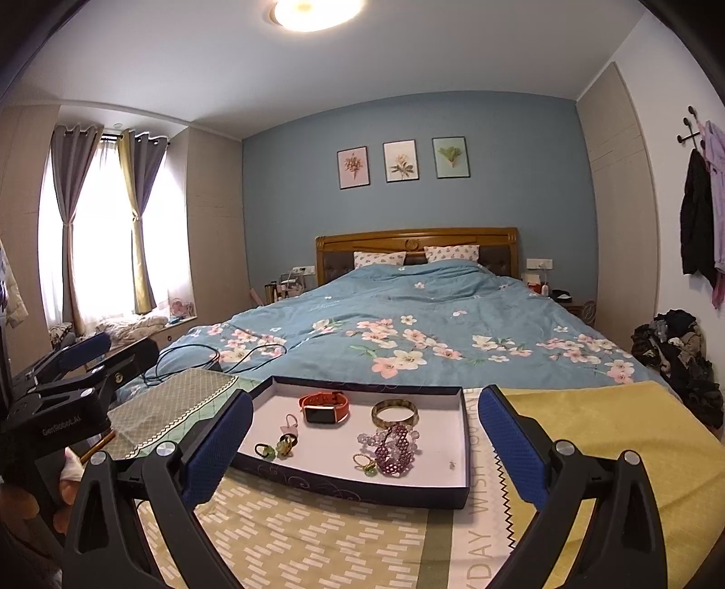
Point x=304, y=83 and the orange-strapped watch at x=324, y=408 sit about 2.503 m from each other.
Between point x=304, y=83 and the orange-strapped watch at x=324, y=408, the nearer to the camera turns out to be the orange-strapped watch at x=324, y=408.
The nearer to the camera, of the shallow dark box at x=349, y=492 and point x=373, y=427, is the shallow dark box at x=349, y=492.
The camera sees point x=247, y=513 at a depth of 0.194 m.
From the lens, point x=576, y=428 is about 0.252 m away.
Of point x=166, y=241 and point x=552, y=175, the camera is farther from point x=166, y=241.
